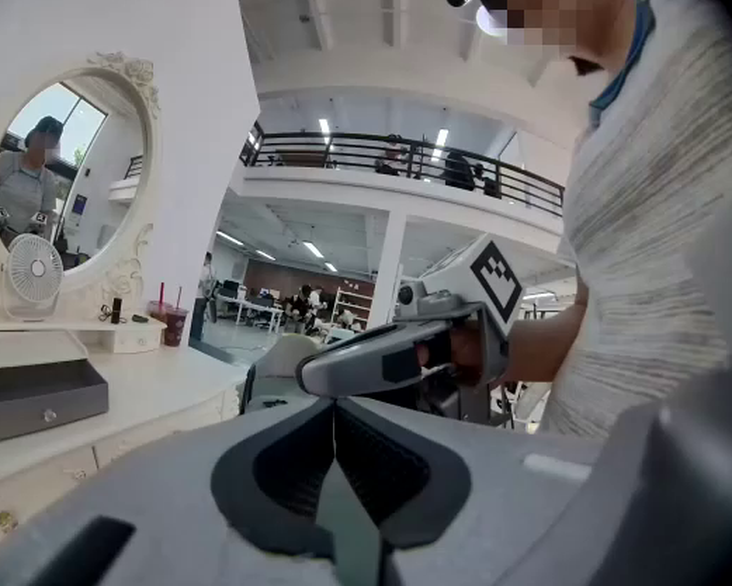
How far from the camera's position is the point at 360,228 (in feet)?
12.05

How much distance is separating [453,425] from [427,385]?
0.336 ft

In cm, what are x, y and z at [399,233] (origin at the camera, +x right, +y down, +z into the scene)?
(41.6, -71.4, 254.0)

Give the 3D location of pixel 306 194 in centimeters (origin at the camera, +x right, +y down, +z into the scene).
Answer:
(-79.3, -138.1, 271.8)

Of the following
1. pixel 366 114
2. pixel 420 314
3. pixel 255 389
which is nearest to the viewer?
pixel 420 314

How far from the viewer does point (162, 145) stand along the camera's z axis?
42.0cm

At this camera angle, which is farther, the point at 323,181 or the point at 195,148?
the point at 323,181

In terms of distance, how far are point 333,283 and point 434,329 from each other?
4847 mm

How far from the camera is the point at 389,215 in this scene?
2576mm

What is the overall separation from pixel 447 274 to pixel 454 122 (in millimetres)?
5614

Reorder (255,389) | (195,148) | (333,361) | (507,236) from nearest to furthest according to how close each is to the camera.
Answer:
(333,361), (195,148), (255,389), (507,236)

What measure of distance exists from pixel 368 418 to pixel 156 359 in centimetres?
74.4

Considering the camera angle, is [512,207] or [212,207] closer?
[212,207]

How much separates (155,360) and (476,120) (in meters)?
5.89

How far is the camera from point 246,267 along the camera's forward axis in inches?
191.82

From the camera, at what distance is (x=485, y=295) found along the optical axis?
0.14 metres

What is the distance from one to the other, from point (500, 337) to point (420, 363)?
2.42 inches

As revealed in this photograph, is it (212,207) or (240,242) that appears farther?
(240,242)

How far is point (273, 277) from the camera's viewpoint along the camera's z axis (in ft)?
15.95

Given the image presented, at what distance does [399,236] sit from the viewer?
99.84 inches

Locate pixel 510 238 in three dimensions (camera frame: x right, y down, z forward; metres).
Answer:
(1.889, -0.702, 2.510)

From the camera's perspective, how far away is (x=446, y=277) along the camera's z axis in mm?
164

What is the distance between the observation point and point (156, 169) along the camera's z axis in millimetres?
431
